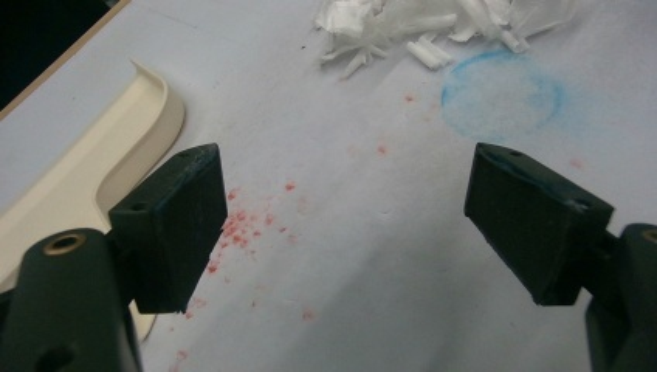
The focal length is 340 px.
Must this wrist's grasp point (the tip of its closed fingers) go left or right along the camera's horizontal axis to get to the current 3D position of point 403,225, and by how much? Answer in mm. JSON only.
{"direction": "right", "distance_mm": 24}

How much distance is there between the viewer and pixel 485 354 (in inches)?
4.00

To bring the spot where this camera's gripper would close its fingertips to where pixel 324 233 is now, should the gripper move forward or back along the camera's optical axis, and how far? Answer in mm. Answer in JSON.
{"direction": "forward", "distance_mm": 33}

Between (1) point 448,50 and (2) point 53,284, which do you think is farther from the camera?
(1) point 448,50

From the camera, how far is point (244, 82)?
211mm

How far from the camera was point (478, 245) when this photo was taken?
0.12m

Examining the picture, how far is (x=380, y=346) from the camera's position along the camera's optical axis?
113 millimetres

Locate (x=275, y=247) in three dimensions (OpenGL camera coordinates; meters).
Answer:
(-0.023, -0.026, -0.147)

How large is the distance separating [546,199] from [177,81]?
0.805 ft

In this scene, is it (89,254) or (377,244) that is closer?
(89,254)

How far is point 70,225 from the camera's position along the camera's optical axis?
0.20 m

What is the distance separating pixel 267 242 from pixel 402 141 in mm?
74

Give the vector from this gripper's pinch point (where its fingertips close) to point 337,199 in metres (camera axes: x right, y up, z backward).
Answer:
(-0.001, -0.010, -0.039)

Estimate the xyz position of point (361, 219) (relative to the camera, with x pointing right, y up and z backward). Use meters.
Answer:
(0.014, -0.013, -0.138)

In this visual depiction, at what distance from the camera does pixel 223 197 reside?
10.8cm

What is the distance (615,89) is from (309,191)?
0.13 metres

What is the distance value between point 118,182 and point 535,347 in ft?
0.68

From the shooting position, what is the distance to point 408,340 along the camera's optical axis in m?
0.11

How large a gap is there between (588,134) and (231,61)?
0.20 m

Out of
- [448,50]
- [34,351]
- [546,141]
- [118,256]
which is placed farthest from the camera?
[448,50]

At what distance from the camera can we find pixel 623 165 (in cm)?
11.2

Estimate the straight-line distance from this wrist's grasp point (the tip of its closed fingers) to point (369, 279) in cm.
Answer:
4.4

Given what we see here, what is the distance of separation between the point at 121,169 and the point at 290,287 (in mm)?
123

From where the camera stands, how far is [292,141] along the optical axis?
17.2 centimetres

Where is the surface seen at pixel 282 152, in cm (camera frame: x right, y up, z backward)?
(-2.3, 1.7, -17.1)

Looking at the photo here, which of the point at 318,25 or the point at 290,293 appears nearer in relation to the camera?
the point at 290,293

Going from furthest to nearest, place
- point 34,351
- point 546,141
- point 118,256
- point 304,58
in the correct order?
point 304,58, point 546,141, point 118,256, point 34,351
